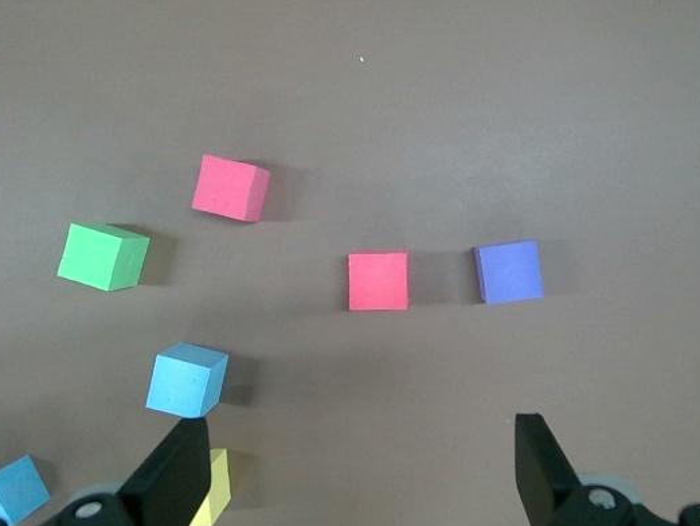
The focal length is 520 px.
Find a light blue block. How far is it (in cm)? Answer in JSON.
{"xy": [188, 373], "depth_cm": 55.8}
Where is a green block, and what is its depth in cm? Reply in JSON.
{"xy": [102, 256], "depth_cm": 55.8}
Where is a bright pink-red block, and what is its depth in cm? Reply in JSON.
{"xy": [230, 186], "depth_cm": 55.4}
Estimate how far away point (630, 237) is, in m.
0.595
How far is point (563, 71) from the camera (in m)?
0.596
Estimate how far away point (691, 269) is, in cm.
59.2
